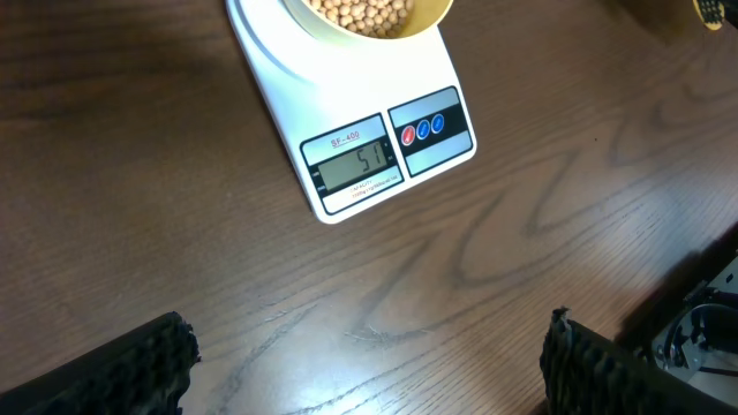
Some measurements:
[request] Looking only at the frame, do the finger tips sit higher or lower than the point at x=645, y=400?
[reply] higher
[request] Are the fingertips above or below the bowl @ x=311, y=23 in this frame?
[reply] below
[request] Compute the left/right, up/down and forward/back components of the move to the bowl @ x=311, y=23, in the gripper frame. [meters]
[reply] left by 0.035 m, up by 0.073 m, forward by 0.172 m
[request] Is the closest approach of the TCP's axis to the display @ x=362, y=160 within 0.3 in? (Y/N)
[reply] N
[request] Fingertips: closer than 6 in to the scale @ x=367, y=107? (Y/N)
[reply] N
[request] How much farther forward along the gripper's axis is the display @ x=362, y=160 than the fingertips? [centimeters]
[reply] about 19.2 cm
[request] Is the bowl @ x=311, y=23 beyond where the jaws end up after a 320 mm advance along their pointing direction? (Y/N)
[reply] N
